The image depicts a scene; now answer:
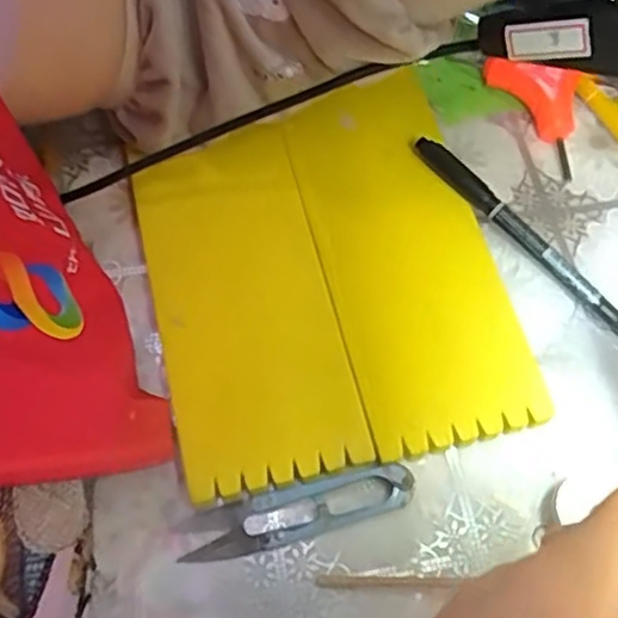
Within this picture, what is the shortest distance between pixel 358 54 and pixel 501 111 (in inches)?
5.02

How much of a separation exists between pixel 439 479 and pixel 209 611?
0.11 m

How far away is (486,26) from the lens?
0.31 metres

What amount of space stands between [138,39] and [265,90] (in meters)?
0.06

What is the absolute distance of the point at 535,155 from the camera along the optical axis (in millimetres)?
409

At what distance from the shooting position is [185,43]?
33.9 centimetres

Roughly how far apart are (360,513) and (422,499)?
0.092 ft

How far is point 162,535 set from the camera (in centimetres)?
31.1

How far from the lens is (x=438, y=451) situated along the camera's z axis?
32.0 centimetres

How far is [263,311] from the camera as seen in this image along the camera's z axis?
13.45 inches

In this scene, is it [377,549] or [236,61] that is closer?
[377,549]

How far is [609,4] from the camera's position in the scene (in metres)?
0.29

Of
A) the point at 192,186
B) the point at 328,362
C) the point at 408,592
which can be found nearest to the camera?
the point at 408,592

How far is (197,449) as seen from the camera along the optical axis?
31.2cm

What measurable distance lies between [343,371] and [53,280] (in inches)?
5.01

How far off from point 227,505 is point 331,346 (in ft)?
0.27

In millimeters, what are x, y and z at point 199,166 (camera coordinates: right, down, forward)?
(-56, -72, 379)

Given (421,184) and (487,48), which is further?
(421,184)

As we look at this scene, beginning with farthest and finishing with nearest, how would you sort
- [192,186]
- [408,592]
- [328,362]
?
1. [192,186]
2. [328,362]
3. [408,592]

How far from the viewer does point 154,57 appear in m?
0.33

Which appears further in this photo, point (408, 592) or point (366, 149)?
point (366, 149)

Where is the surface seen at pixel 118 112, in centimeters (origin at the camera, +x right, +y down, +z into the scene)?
(-9.4, -9.6, 36.7)

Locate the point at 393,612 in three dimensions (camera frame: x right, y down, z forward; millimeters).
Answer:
(34, 121, 294)
